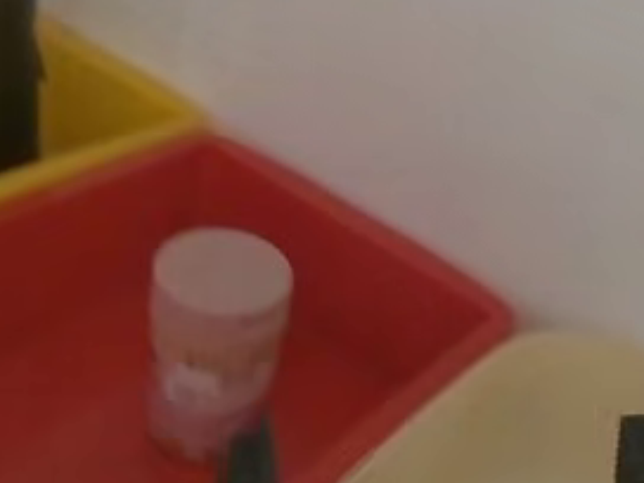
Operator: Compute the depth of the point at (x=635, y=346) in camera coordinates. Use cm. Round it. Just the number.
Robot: 34
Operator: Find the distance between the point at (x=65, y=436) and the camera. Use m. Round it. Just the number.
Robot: 0.36
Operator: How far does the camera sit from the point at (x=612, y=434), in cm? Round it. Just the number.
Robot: 36
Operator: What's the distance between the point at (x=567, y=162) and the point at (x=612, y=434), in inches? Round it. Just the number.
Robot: 4
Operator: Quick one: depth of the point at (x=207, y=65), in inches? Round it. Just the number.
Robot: 18
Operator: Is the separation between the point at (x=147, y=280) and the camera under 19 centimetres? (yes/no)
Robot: No.
